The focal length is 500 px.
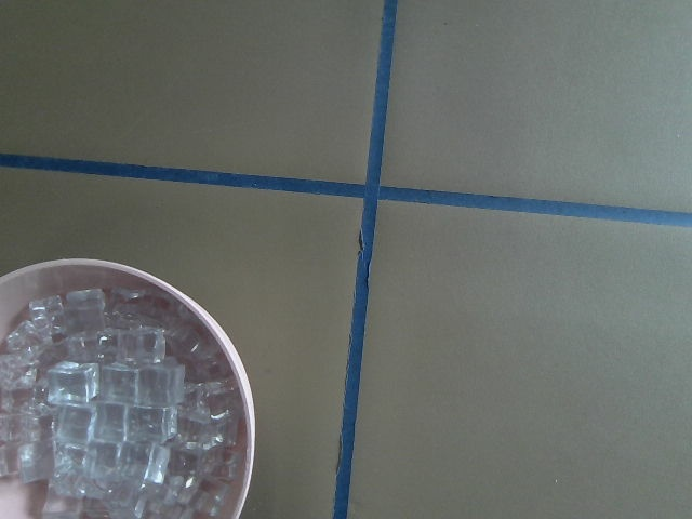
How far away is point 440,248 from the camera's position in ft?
1.221

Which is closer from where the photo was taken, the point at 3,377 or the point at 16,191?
the point at 3,377

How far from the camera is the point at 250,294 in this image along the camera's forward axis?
1.232 ft

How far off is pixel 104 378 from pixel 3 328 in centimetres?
7.5

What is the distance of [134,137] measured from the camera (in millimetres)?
385

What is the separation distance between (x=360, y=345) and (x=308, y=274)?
66mm

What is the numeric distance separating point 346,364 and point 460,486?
120 millimetres

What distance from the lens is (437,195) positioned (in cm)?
37.4

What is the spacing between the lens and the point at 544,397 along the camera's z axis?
14.36 inches

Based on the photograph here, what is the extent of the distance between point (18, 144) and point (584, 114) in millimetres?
433

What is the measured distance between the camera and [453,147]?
0.375 m

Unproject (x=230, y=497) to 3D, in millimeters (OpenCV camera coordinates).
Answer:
(-70, 143, 298)

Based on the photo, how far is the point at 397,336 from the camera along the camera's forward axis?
1.216ft

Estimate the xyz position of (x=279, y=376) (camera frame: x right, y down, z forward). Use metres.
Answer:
(-0.050, 0.089, 0.372)

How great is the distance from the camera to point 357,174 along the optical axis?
0.377 m

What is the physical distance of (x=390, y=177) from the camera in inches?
14.79

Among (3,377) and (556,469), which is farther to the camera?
(556,469)

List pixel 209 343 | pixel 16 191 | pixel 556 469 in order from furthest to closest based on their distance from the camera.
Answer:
pixel 16 191 > pixel 556 469 > pixel 209 343

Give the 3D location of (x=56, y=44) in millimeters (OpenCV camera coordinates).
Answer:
(-228, -167, 390)

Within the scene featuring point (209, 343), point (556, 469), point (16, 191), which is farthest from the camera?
point (16, 191)

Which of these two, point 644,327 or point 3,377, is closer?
point 3,377

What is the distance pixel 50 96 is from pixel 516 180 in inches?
14.33

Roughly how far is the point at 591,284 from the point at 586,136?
0.110m
